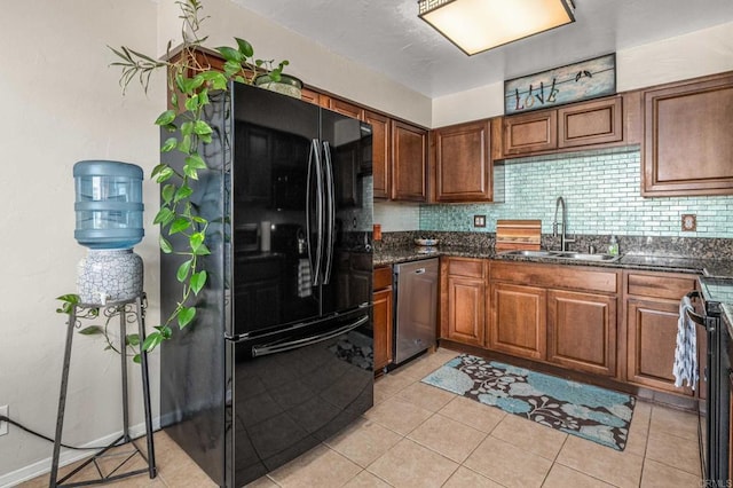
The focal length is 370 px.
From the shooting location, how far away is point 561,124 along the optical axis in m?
2.98

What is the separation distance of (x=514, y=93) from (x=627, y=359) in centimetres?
227

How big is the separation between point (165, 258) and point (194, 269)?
0.52 metres

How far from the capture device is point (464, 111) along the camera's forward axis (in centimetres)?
361

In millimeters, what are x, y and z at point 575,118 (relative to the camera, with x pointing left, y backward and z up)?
(-1643, -2922, 986)

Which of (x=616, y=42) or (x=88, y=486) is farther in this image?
(x=616, y=42)

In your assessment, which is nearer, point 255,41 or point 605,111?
point 255,41

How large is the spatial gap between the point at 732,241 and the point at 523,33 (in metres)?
2.03

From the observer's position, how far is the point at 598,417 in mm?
2250

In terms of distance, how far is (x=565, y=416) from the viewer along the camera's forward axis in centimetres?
227

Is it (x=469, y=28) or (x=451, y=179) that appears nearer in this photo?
(x=469, y=28)

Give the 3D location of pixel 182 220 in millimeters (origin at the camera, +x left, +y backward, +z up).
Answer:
(787, -1592, 101)

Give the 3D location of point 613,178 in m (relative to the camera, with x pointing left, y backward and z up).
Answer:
(-2.00, -3.01, 0.53)

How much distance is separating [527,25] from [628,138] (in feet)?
4.14

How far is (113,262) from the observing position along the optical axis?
164 cm

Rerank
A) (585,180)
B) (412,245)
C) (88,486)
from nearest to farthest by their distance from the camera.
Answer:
(88,486), (585,180), (412,245)

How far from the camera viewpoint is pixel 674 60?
8.43ft

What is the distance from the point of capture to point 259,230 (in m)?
1.62

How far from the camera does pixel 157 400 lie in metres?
2.14

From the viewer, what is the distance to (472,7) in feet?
6.33

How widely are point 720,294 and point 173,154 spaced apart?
2.55 m

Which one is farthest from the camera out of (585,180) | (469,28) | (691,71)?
(585,180)

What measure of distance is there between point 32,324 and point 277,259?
119 cm
